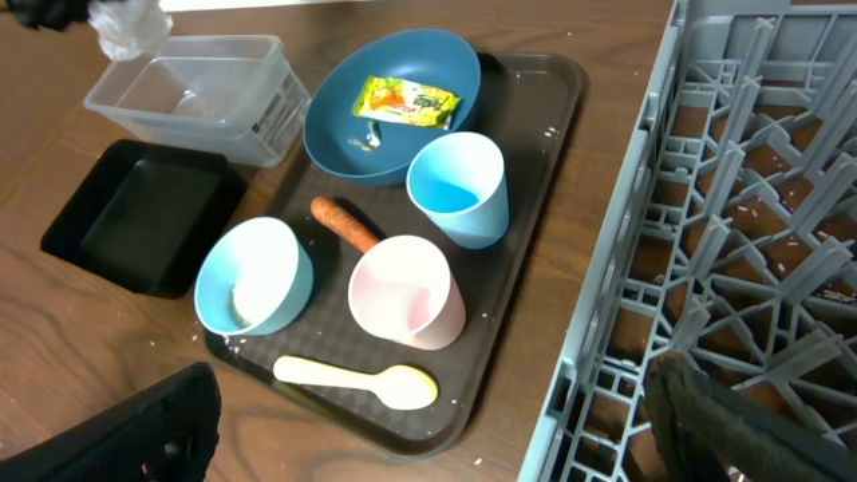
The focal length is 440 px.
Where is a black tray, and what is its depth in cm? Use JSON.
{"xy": [533, 85], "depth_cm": 45.4}
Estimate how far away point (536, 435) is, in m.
0.222
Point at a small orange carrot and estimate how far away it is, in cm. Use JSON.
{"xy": [328, 213], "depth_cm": 44.0}
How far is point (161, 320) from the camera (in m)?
0.493
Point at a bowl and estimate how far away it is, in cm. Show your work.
Location: (426, 58)
Endpoints: (319, 167), (465, 43)
Apparent span = √((465 - 319)² + (167 - 43)²) = 192 px
Actual span ≈ 19.9 cm
Depth = focal length × actual span / apparent span = 440 × 19.9 / 192 = 45.6 cm
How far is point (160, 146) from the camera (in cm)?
59.7
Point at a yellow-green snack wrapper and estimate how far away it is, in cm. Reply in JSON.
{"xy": [397, 101], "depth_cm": 47.3}
